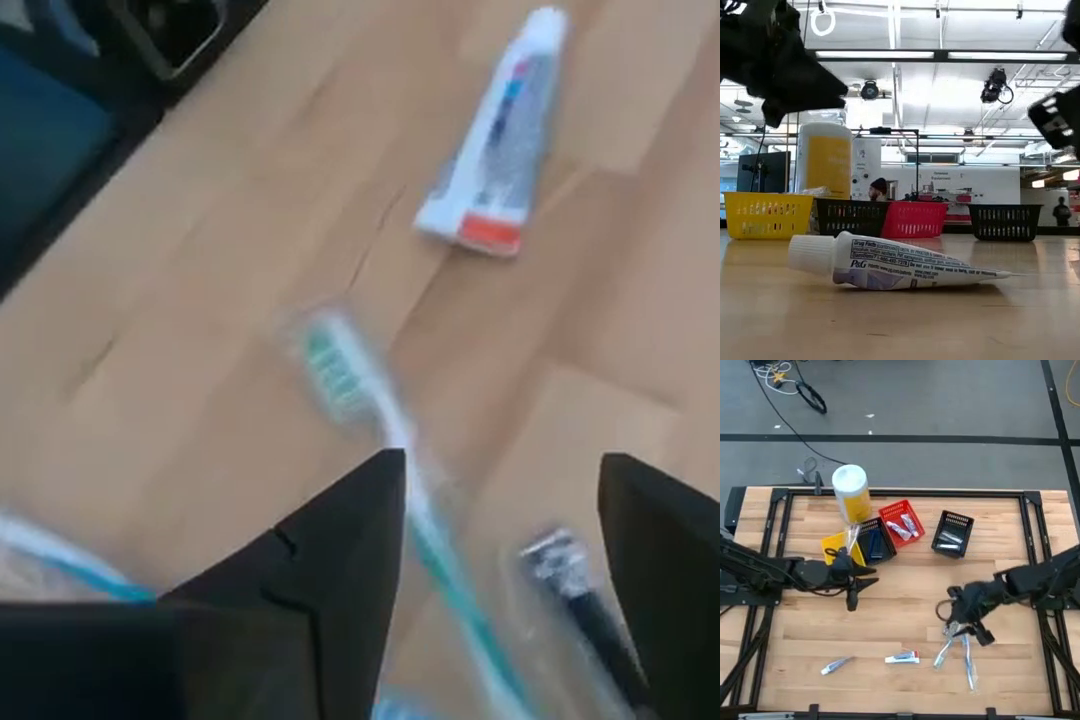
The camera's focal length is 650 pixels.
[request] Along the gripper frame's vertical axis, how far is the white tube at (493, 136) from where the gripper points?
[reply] Shift 5.1 cm up to line up.
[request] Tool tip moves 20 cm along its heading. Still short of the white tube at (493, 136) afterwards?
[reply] No
